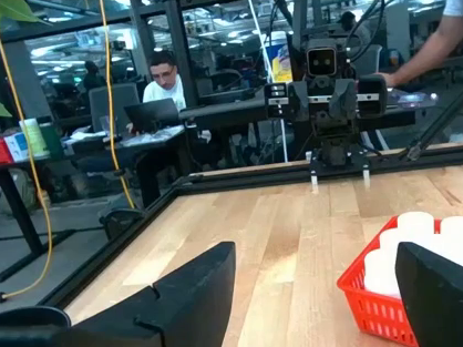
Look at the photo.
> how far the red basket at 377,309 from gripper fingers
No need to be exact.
Close to 22 cm.
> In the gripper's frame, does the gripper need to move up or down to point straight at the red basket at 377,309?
It's down.
